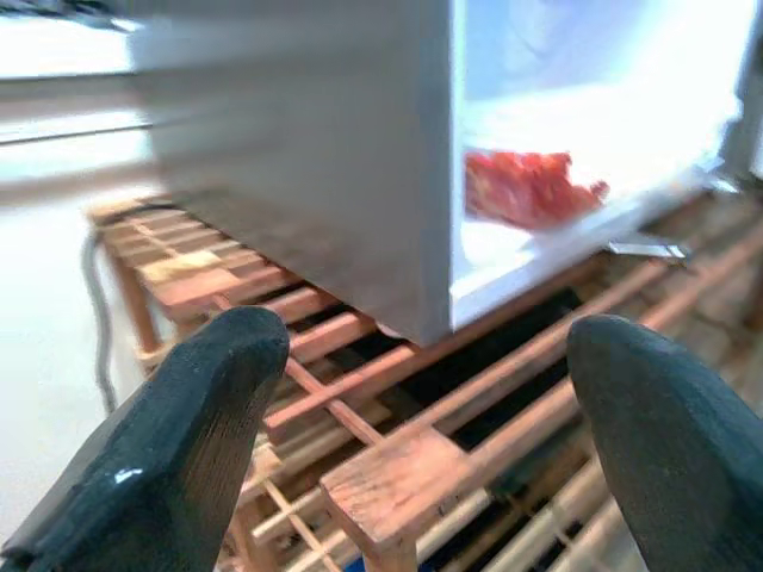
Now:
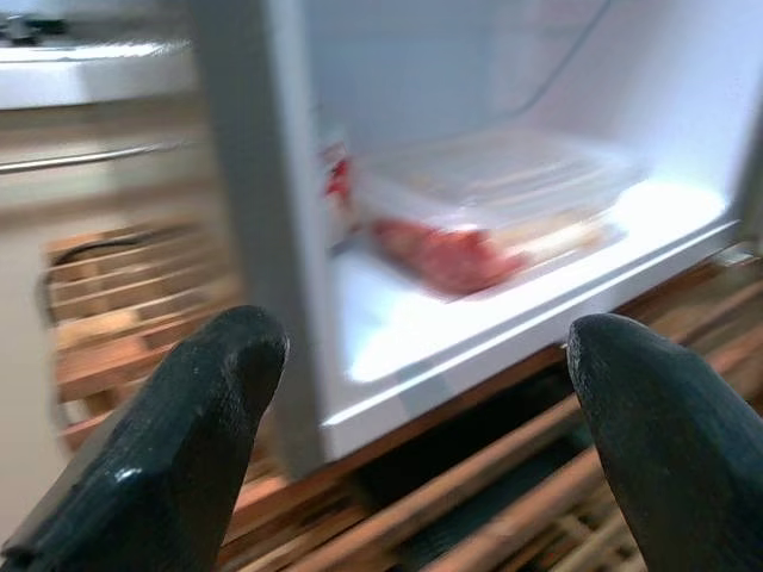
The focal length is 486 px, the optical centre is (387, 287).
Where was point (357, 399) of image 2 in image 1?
[467, 279]
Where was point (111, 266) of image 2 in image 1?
[162, 225]
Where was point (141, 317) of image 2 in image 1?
[218, 256]
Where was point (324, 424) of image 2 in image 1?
[448, 296]
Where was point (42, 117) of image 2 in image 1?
[86, 85]
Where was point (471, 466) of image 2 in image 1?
[556, 335]
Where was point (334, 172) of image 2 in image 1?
hidden
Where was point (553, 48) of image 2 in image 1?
[560, 18]
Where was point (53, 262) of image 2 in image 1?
[99, 225]
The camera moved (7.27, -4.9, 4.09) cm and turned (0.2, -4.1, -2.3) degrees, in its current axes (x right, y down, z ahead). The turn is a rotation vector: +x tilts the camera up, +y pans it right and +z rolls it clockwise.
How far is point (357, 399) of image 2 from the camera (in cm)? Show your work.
In image 1: (467, 279)
Lens distortion: small
Without the rotation = (467, 279) rotated by (-0.2, 4.1, 2.3) degrees = (503, 285)
Disparity in x = 503 - 357 = 146 px
Pixels from centre = 503 - 387 = 116 px
Depth = (focal length · move right - pixels from centre · move ahead) / disparity = (486 · 7.27 - 116 · 4.09) / 146 = (3533.22 - 474.44) / 146 = 3058.78 / 146 = 21.0 cm
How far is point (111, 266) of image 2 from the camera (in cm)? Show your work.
In image 1: (162, 225)
Lens distortion: small
Without the rotation = (162, 225) rotated by (-0.2, 4.1, 2.3) degrees = (206, 220)
Disparity in x = 206 - 111 = 95 px
Pixels from centre = 206 - 387 = -181 px
Depth = (focal length · move right - pixels from centre · move ahead) / disparity = (486 · 7.27 - (-181) · 4.09) / 95 = (3533.22 - (-740.29)) / 95 = 4273.51 / 95 = 45.0 cm
